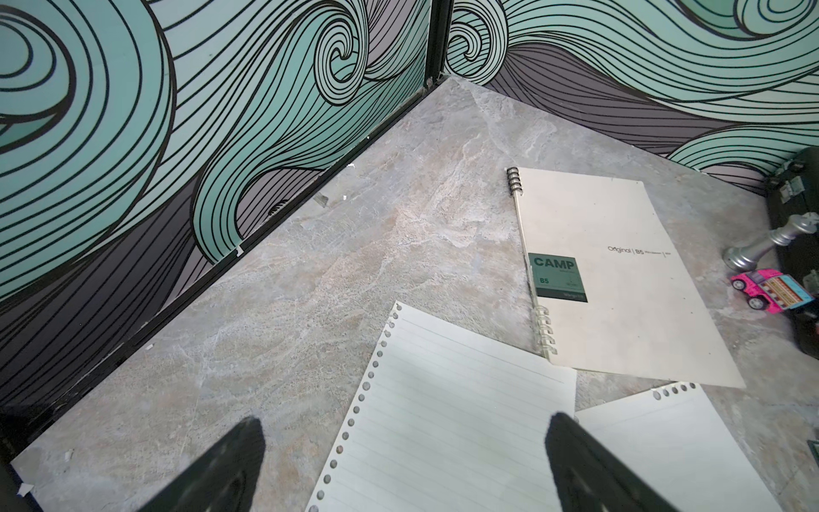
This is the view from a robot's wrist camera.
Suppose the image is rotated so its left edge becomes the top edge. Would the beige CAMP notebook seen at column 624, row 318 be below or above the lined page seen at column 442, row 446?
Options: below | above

below

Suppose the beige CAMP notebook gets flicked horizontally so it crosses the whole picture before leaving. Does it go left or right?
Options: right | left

left

